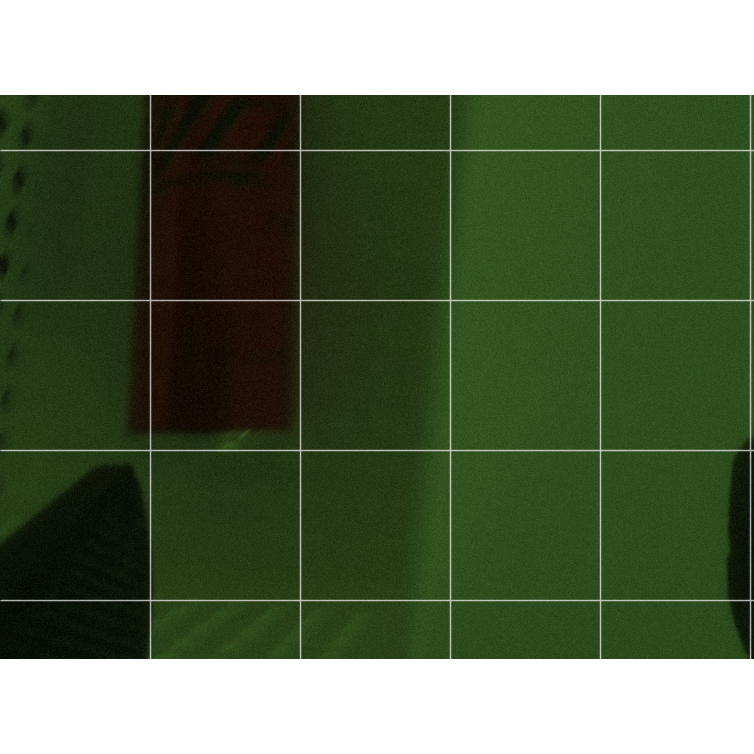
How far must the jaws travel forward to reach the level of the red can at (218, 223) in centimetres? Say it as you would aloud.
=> nineteen centimetres
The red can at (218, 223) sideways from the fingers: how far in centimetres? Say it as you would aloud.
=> left seven centimetres
